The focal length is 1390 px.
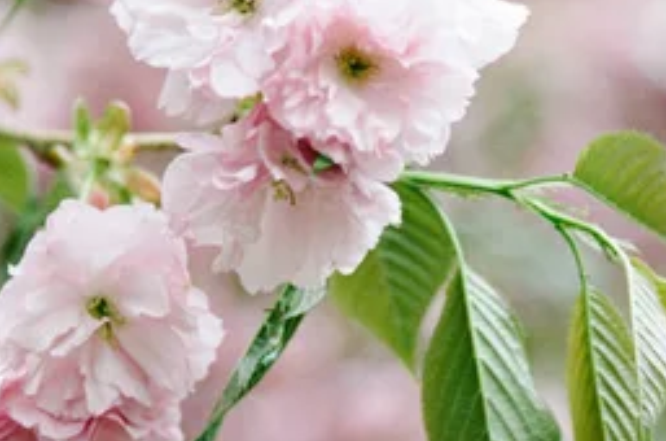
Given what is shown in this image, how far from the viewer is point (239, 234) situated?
395mm

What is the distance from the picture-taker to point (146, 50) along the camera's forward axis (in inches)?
15.4

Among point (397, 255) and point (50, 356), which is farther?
point (397, 255)

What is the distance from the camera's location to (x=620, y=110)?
213cm

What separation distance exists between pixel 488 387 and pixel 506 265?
86cm

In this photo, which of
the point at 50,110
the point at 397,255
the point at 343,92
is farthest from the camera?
the point at 50,110

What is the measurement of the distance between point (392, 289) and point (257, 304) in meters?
1.09

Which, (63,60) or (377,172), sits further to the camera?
(63,60)

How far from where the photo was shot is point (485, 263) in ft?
4.15

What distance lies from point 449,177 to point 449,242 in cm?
4

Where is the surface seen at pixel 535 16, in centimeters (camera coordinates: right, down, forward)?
(32, -32, 220)

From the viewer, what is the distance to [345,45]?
38 centimetres

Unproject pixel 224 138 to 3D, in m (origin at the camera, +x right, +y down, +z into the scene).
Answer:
(-0.03, -0.02, 0.39)

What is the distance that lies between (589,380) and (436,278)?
0.09 m

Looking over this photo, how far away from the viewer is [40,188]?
64 centimetres

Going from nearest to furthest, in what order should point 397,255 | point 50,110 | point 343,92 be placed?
point 343,92 → point 397,255 → point 50,110

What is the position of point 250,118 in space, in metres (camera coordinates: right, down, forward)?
(-0.02, -0.03, 0.39)

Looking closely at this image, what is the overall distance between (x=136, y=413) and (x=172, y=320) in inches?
1.3

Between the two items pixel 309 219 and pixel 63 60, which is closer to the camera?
pixel 309 219

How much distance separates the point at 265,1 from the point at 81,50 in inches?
51.9

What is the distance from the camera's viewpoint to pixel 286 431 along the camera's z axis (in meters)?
1.62

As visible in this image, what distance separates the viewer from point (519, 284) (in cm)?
145

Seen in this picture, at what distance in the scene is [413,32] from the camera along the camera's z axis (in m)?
0.38
